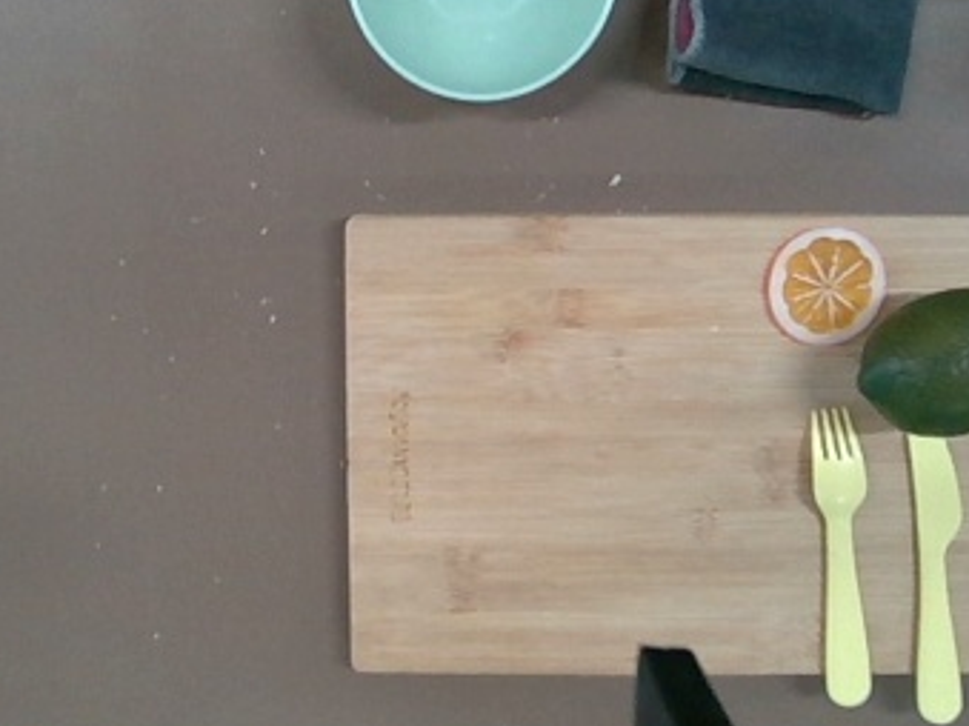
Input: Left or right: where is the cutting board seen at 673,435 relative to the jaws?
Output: Right
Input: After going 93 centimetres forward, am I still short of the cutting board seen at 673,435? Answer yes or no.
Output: No
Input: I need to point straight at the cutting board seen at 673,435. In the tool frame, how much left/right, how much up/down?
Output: 15.3 centimetres to the right, then 6.7 centimetres down
